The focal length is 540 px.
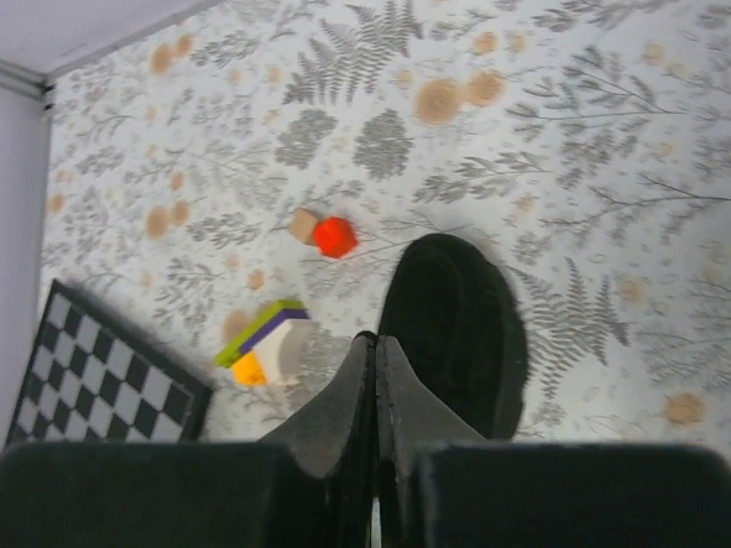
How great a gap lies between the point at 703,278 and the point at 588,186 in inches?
3.78

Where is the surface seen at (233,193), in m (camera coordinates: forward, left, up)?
(0.561, 0.137, 0.083)

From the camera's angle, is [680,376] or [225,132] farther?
[225,132]

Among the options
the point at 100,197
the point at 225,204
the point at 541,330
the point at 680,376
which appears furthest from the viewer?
the point at 100,197

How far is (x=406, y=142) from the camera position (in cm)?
45.7

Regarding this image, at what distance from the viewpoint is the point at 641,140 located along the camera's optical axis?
1.172 ft

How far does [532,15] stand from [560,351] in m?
0.257

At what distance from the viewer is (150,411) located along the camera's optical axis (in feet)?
1.842

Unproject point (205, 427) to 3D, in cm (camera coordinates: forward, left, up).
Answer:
(54.6, 16.2, -15.6)

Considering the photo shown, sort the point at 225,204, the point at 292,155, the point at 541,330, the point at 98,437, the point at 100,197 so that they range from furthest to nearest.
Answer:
the point at 100,197
the point at 98,437
the point at 225,204
the point at 292,155
the point at 541,330

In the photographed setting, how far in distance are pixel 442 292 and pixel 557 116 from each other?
15.9 centimetres

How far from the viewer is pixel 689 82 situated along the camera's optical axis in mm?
345

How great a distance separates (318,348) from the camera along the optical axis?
0.482 meters

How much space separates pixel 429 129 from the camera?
1.461 ft

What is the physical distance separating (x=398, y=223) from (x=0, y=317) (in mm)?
665

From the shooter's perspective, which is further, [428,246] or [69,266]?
[69,266]

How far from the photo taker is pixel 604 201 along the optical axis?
366mm

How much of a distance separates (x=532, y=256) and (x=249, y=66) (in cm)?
36.8

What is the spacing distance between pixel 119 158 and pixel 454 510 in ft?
2.415

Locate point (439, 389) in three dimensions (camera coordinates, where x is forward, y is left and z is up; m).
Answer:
(0.338, -0.047, -0.073)

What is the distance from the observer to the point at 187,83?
2.042 feet

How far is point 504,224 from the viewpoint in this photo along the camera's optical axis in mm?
403

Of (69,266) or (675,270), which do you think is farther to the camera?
(69,266)
